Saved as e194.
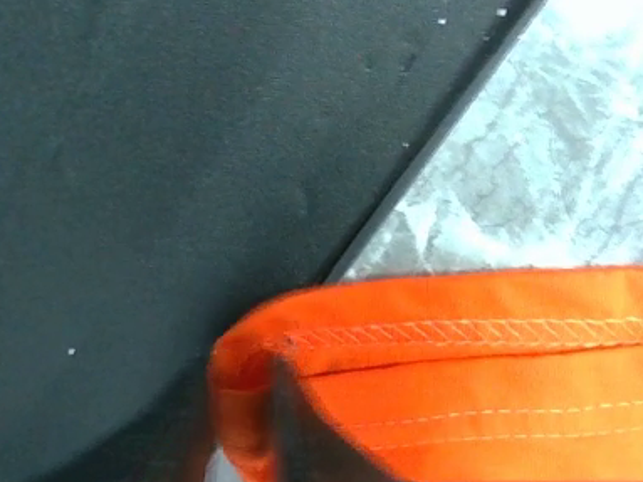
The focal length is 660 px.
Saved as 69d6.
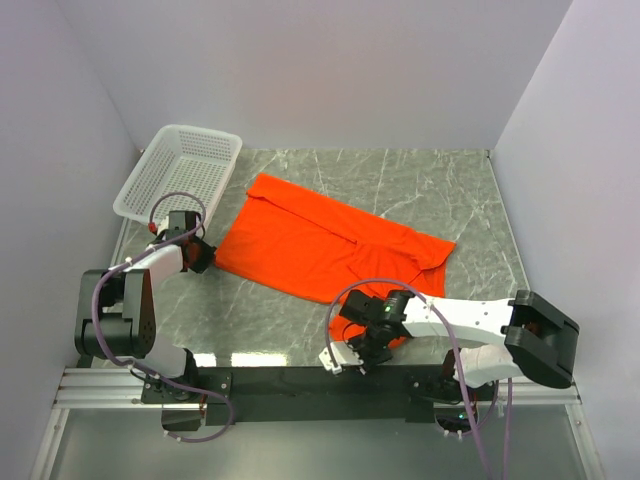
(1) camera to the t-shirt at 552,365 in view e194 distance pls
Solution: around 14.1 cm
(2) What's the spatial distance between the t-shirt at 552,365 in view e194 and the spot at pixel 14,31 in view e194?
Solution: around 12.9 cm
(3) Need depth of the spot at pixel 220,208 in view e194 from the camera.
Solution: around 13.9 cm
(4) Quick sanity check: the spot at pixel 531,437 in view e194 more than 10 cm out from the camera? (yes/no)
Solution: yes
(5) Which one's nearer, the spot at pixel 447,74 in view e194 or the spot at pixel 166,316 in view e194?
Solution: the spot at pixel 447,74 in view e194
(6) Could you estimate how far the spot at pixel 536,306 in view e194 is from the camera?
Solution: around 13.8 cm
